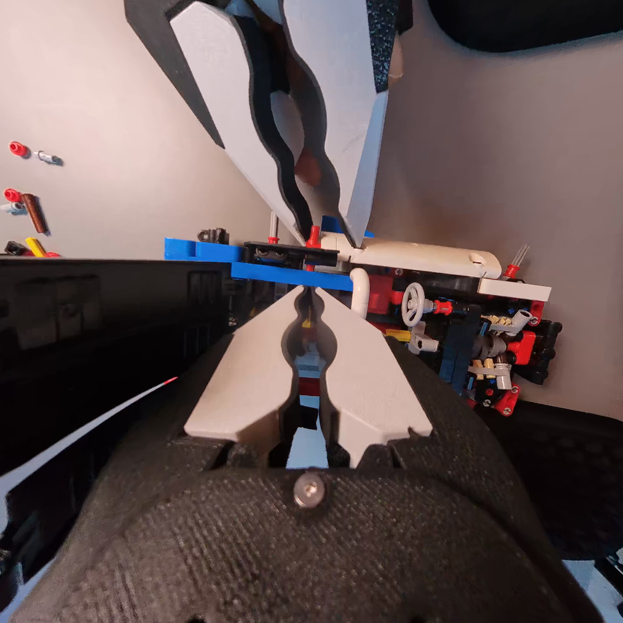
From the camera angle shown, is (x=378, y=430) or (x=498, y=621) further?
(x=378, y=430)

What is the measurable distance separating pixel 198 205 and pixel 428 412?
0.580 feet

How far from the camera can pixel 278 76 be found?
0.395ft

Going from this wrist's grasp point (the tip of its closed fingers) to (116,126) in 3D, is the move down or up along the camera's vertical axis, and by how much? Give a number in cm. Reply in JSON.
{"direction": "up", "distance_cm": 10.0}

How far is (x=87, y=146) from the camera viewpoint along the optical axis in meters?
0.163

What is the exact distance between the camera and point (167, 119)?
162 mm

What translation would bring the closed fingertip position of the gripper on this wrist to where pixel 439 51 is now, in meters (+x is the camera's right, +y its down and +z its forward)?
(0.078, -0.143, 0.006)

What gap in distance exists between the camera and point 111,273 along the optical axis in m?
0.073

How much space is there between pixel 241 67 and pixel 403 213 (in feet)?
0.403

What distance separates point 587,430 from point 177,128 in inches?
13.99

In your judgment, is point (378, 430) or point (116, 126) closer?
point (378, 430)

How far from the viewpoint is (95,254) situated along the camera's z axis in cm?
17.6

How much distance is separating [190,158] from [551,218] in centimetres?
24.6

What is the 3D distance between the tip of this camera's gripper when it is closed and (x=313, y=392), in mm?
60

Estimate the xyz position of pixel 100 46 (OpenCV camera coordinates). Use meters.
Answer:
(-0.123, -0.154, 0.152)

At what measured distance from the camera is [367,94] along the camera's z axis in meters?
0.090

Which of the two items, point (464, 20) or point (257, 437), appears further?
point (464, 20)

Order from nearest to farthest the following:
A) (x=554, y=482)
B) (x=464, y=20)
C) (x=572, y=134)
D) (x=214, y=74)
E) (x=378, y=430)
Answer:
(x=378, y=430), (x=214, y=74), (x=464, y=20), (x=572, y=134), (x=554, y=482)

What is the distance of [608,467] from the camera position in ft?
0.654

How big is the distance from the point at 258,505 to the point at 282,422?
23 mm

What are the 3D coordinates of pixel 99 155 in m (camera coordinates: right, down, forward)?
(-0.133, -0.098, 0.164)

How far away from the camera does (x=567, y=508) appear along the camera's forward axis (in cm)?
20.6

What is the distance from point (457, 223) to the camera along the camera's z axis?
18.0cm

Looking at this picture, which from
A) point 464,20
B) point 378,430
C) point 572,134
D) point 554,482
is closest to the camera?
point 378,430

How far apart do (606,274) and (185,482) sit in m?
0.283

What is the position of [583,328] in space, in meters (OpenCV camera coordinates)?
(0.207, 0.013, 0.199)

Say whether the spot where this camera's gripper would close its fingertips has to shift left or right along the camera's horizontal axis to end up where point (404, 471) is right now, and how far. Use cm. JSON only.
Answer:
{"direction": "right", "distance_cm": 2.0}
